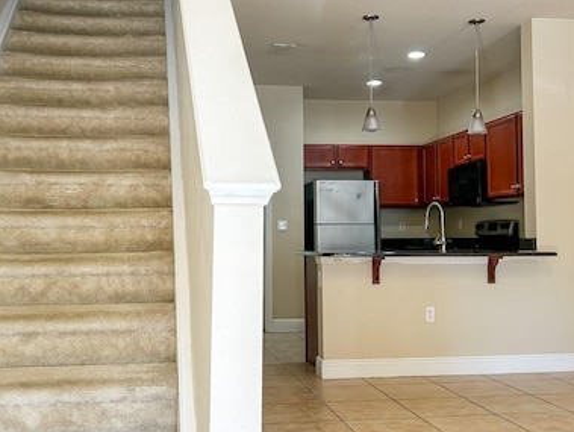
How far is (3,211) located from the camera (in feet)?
9.01

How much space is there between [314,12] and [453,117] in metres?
3.11

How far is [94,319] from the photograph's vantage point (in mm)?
2345

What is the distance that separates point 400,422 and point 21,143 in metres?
2.40

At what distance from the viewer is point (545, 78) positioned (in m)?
5.04

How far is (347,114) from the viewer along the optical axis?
780 cm

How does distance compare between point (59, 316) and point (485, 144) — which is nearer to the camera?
point (59, 316)

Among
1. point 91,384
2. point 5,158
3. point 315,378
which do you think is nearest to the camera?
point 91,384

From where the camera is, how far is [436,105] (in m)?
8.00

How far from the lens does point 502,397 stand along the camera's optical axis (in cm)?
427

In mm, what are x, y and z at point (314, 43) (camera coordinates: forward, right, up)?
(5620, 226, 1442)

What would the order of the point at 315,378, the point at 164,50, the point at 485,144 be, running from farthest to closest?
1. the point at 485,144
2. the point at 315,378
3. the point at 164,50

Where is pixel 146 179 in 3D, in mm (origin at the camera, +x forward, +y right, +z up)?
(3001, -629, 163)

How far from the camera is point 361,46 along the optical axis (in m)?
5.71

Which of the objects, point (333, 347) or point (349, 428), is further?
point (333, 347)

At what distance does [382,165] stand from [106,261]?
18.2 feet

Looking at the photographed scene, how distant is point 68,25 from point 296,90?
3380mm

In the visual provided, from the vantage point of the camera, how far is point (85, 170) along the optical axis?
314cm

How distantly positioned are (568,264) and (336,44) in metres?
2.51

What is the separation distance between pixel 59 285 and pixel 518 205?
498 cm

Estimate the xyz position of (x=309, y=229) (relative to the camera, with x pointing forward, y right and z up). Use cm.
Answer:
(684, 23, -13)

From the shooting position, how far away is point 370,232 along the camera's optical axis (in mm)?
6578

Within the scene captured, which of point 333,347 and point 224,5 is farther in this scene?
point 333,347
